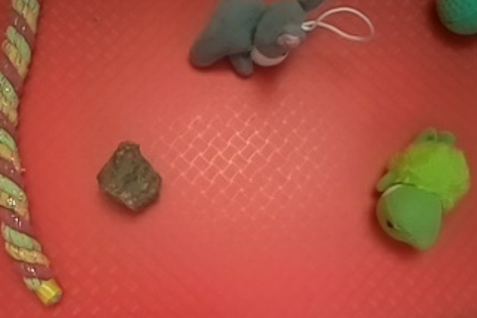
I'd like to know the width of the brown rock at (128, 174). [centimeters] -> About 3.4cm across.
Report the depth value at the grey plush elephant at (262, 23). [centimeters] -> Maybe 27.1cm.
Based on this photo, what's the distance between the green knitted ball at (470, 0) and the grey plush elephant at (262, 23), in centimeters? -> They're about 13.4cm apart.
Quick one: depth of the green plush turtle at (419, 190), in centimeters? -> Looks like 26.2cm.
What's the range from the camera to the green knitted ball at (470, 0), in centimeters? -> Depth: 29.0cm.
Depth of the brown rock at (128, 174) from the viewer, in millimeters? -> 268mm, roughly.
